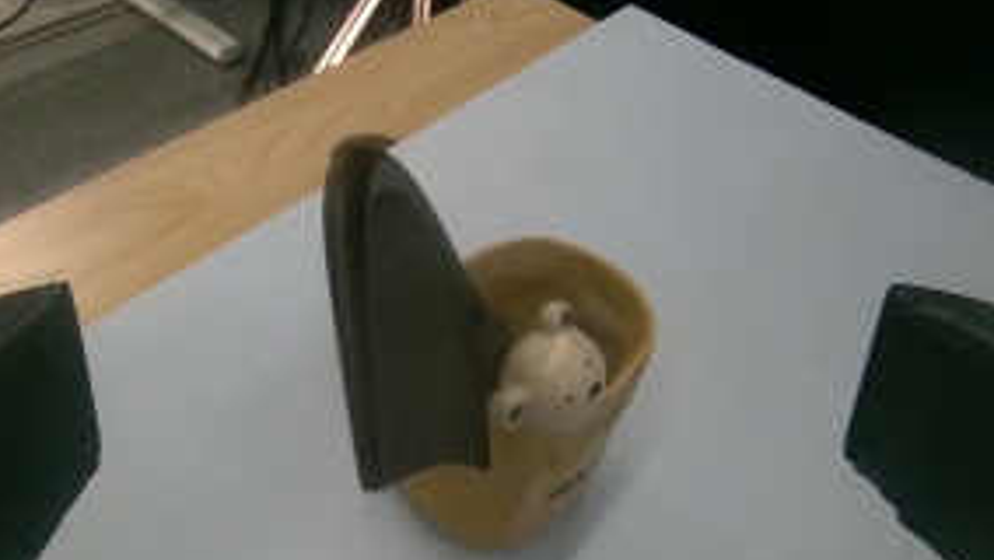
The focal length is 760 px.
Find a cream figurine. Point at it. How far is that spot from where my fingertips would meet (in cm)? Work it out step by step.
Where the fingertips would meet: pixel (457, 348), depth: about 10.8 cm
Cream figurine: pixel (551, 369), depth: about 19.4 cm
Ahead = object depth - fingertip depth = 19.4 - 10.8 = 8.6 cm
Right of the fingertips: about 2.8 cm
Down from the fingertips: about 0.1 cm
Distance = sqrt(ahead^2 + right^2 + down^2) = sqrt(8.6^2 + 2.8^2 + 0.1^2) = 9.0 cm
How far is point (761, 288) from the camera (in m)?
0.373
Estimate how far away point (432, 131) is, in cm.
41.8
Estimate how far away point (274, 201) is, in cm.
39.8
